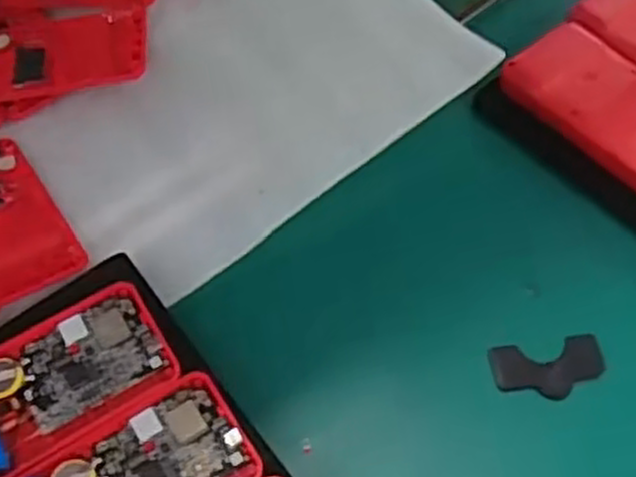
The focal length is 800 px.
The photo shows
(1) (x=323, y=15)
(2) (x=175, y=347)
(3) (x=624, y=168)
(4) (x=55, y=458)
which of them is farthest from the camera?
(1) (x=323, y=15)

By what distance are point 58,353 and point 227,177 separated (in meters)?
0.137

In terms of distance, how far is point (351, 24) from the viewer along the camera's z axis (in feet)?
1.594

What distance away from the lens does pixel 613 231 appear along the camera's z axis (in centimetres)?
44.2

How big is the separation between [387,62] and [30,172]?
0.220 meters

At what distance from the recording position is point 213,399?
0.377 metres

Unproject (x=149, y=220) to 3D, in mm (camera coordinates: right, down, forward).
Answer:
(-95, -10, 446)

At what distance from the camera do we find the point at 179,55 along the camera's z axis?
49.9cm

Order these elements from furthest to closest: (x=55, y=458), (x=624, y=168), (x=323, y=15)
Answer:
(x=323, y=15) → (x=624, y=168) → (x=55, y=458)

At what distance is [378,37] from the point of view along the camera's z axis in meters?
0.478

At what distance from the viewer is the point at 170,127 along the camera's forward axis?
0.479 m

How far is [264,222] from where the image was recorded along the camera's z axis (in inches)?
17.36

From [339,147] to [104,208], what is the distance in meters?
0.137

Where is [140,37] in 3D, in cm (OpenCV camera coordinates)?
(-11.1, -12.6, 49.8)

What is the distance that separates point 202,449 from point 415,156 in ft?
0.650

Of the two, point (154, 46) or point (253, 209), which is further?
point (154, 46)

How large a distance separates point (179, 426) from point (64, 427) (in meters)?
0.055

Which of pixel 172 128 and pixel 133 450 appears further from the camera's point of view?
pixel 172 128

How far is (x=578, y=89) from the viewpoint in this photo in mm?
462

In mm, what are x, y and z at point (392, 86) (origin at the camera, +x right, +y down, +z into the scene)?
(42, -87, 461)

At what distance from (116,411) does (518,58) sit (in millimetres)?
302

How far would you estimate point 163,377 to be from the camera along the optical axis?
0.383m

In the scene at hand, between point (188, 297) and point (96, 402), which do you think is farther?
point (188, 297)
